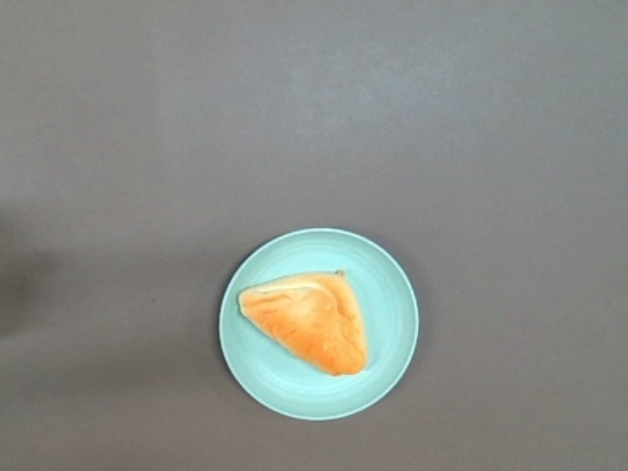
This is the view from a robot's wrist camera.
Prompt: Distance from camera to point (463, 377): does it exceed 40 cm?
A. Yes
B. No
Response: A

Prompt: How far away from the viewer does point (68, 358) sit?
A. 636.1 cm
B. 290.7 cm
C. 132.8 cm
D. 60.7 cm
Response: D

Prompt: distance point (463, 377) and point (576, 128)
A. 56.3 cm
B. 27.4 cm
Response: B

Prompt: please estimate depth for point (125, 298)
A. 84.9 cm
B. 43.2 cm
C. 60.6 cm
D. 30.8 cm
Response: C

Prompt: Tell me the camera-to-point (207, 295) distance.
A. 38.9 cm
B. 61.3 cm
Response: B

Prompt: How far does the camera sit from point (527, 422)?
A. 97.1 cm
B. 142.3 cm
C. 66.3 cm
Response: C

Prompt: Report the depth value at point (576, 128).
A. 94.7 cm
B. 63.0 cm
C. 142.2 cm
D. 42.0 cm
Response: B

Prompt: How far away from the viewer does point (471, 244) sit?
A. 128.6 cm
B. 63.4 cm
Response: B

